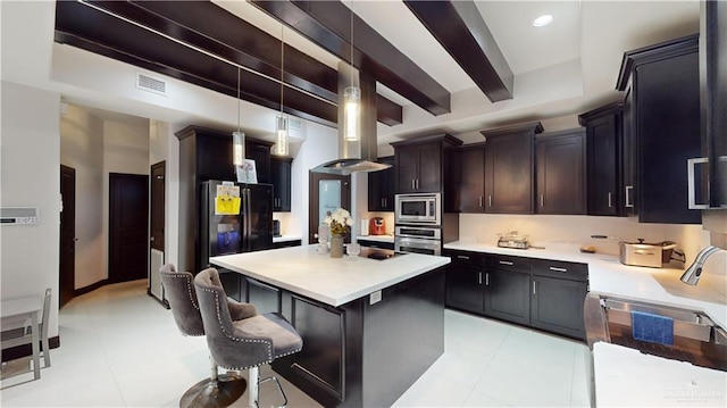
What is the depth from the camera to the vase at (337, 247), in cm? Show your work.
Edge pixels: (336, 234), (336, 258)
Physical size across the view ≈ 23.5 cm
Size in pixels = 258 - 234 = 24 px
Focal length ≈ 290 px
Distance from the camera = focal length * physical size / size in pixels = 290 * 23.5 / 24 = 284.0 cm
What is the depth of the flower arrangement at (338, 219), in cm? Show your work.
Edge pixels: (323, 222), (353, 222)
Physical size across the view ≈ 29.8 cm
Size in pixels = 353 - 323 = 30 px
Distance from the camera = focal length * physical size / size in pixels = 290 * 29.8 / 30 = 288.1 cm
